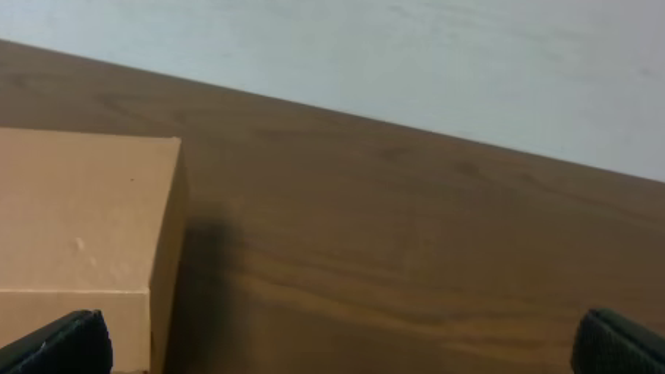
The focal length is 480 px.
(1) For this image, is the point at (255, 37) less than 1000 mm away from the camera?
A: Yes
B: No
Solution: A: Yes
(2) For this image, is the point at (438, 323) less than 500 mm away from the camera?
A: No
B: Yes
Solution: B: Yes
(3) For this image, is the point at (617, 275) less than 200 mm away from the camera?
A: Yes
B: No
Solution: B: No
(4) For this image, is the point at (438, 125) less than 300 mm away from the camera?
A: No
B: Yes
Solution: A: No
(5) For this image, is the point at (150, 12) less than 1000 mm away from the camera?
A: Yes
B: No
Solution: A: Yes
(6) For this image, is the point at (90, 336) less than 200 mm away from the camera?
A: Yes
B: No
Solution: A: Yes
